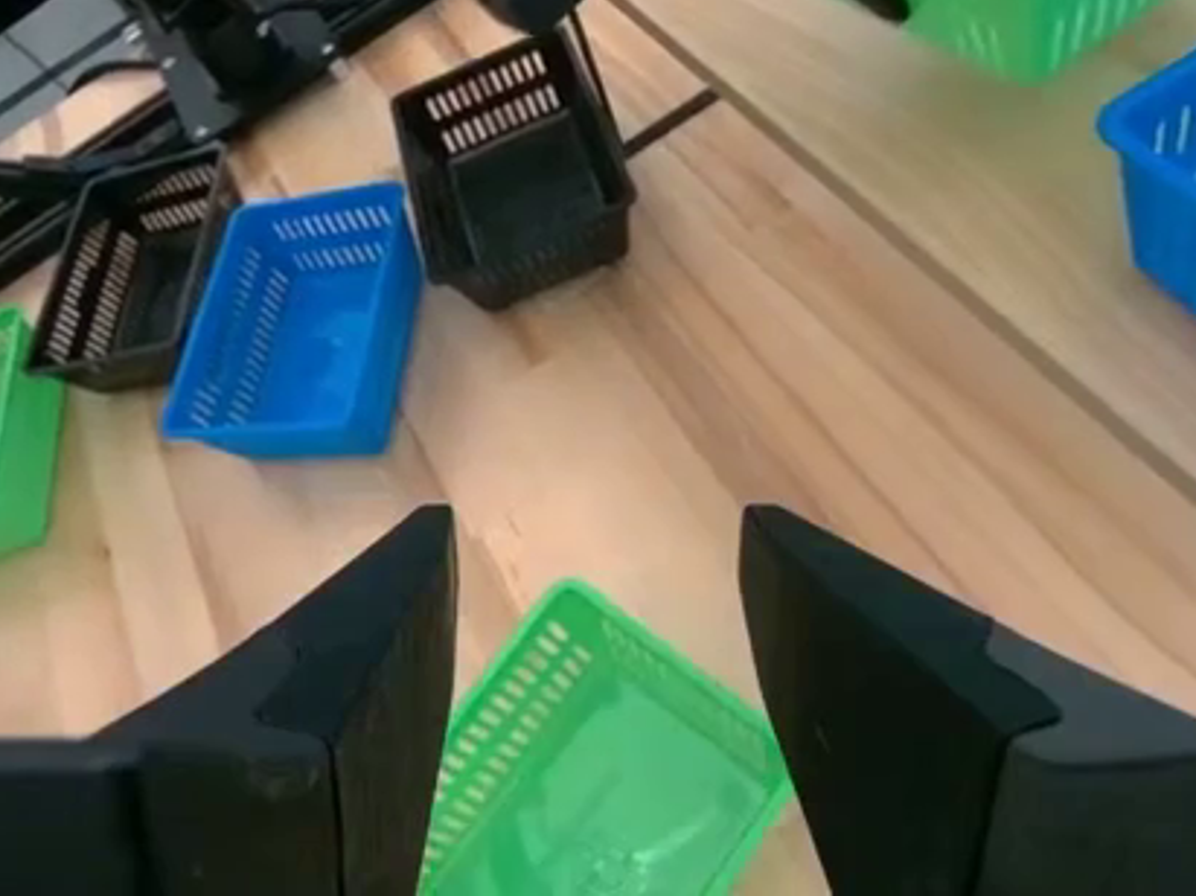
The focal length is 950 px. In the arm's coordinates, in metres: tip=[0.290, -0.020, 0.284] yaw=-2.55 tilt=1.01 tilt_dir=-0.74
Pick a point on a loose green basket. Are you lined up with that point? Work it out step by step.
Loose green basket: at (603, 752)
Going straight down, the gripper lands at: (840, 872)
Error right in the picture ~ -0.085 m
Error up in the picture ~ 0.047 m
Picture right, in the arm's axes = (cos(yaw), sin(yaw)) = (cos(-2.55), sin(-2.55)) = (-0.830, -0.558)
Picture up, in the arm's axes = (-sin(yaw), cos(yaw)) = (0.558, -0.830)
Move = error right * picture right + error up * picture up = -0.085 * (-0.830, -0.558) + 0.047 * (0.558, -0.830) = (0.097, 0.008) m
Goal = tip + move = (0.290, -0.020) + (0.097, 0.008) = (0.387, -0.012) m
Distance to move = sqrt(0.097**2 + 0.008**2) = 0.097 m
Lined up (within 0.02 m)? 0.097 >= 0.02, so no
